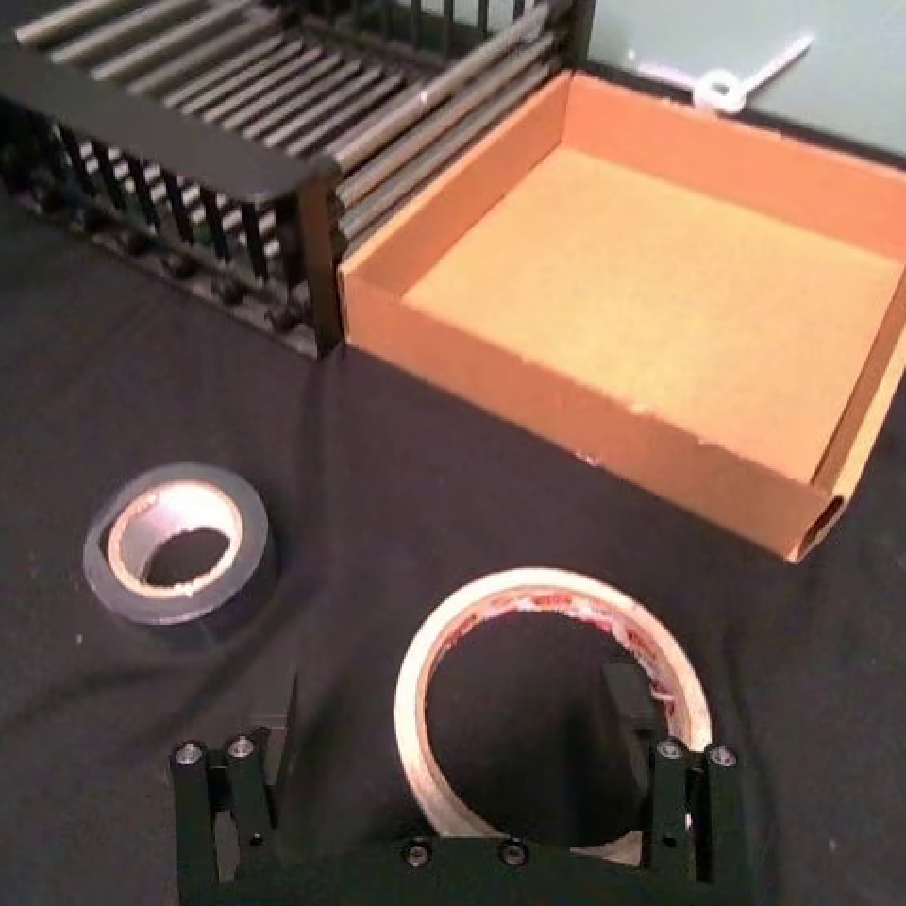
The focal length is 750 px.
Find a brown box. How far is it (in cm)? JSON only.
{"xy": [680, 291], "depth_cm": 33.9}
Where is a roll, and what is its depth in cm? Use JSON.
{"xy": [182, 499], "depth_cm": 25.3}
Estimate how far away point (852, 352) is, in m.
0.31
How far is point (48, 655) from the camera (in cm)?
23.8
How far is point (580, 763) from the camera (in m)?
0.21
